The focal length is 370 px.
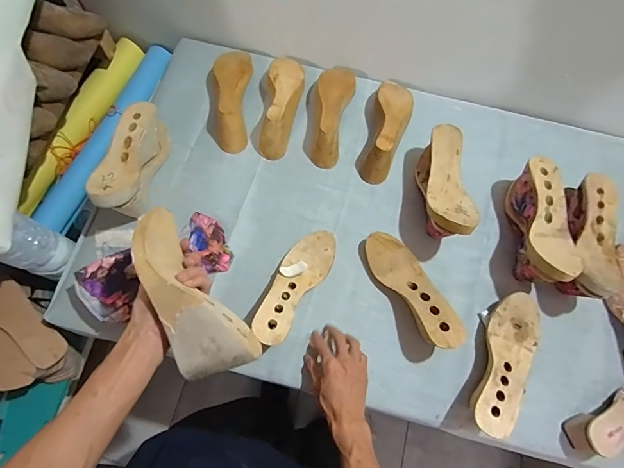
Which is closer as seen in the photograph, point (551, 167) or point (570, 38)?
point (551, 167)

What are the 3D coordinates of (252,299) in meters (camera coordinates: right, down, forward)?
(-0.110, 0.121, 0.691)

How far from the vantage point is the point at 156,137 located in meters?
0.737

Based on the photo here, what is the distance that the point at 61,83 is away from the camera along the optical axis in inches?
29.70

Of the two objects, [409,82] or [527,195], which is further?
[409,82]

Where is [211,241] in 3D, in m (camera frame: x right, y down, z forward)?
(-0.197, 0.014, 0.725)

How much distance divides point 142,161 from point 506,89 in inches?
33.64

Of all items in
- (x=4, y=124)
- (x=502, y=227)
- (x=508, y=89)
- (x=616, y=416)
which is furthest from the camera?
(x=508, y=89)

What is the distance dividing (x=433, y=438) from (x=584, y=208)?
1.013 metres

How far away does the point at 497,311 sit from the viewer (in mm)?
675

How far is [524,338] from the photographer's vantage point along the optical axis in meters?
0.663

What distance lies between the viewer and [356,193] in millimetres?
774

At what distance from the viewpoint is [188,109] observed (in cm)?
83.2

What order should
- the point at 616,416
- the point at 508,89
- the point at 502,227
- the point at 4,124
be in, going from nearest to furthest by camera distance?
the point at 4,124 → the point at 616,416 → the point at 502,227 → the point at 508,89

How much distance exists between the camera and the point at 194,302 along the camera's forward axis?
1.387 feet

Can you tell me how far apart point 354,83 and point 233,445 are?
2.400ft

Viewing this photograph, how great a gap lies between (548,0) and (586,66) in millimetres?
166

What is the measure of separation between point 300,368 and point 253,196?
34.9 cm

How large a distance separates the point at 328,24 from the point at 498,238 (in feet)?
2.115

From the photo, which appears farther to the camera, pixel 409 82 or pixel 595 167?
pixel 409 82

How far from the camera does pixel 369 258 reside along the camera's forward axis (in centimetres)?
71.8

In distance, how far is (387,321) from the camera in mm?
695

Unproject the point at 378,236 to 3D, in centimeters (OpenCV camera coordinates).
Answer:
(12.8, 0.6, 71.9)
